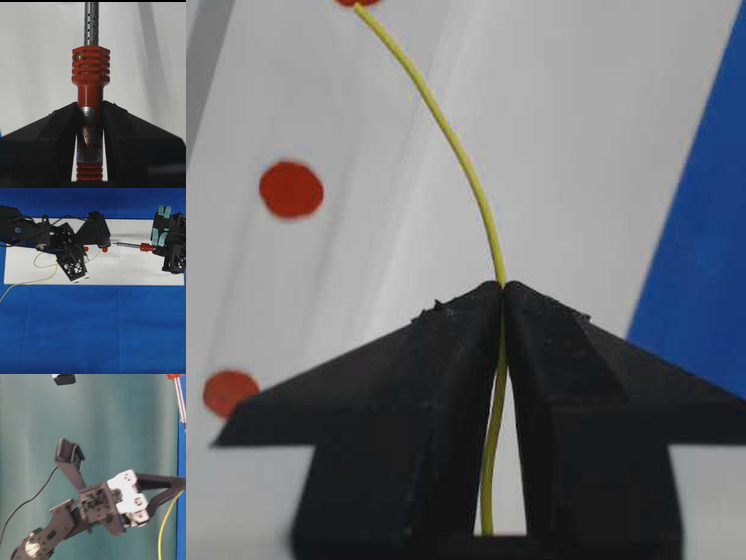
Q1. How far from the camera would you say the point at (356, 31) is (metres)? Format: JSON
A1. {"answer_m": 0.199}

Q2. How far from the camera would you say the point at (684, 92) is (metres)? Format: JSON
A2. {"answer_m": 0.237}

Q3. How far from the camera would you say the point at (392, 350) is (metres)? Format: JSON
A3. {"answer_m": 0.102}

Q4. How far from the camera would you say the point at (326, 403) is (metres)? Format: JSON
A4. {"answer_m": 0.079}

